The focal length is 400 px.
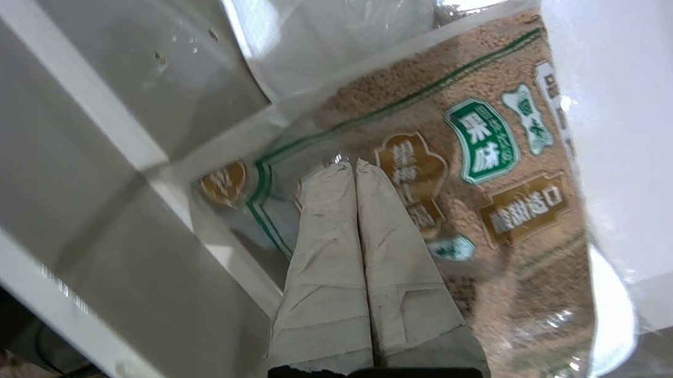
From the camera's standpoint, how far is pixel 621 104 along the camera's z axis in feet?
0.855

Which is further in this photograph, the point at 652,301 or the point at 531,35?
the point at 652,301

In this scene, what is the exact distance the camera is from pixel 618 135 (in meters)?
0.269

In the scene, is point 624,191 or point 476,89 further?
point 624,191

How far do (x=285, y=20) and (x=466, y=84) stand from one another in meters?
0.108

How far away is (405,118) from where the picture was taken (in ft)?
0.544

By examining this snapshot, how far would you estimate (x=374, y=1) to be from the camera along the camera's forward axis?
0.215m

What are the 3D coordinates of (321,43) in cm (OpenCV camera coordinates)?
(-0.8, -8.0, 22.2)

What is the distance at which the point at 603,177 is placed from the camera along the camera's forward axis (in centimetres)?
28.1

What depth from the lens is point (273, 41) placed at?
225mm

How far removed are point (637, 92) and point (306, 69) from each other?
20.6cm

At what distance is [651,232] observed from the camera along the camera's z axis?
0.293 meters

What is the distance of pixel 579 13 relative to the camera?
9.54 inches

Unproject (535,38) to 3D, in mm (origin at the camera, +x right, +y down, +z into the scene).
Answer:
(87, -66, 181)

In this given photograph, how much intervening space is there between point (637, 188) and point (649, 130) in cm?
4.1

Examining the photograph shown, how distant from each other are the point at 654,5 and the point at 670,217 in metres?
0.144

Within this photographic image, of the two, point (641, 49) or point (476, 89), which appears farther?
point (641, 49)

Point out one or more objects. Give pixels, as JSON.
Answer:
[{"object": "snack bag", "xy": [479, 179]}]
